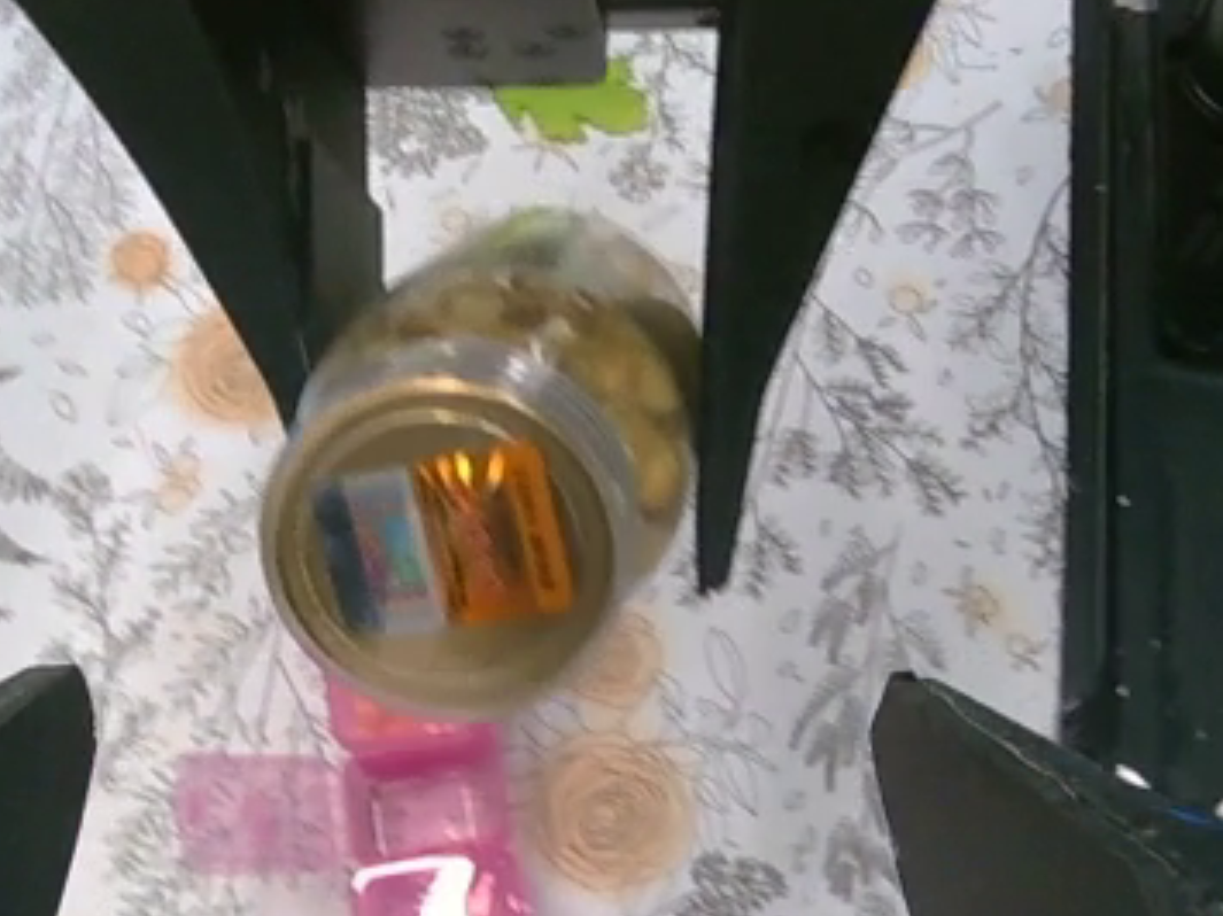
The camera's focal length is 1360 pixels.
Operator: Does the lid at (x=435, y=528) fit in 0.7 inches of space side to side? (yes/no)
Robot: no
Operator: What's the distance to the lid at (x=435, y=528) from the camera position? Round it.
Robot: 14 centimetres
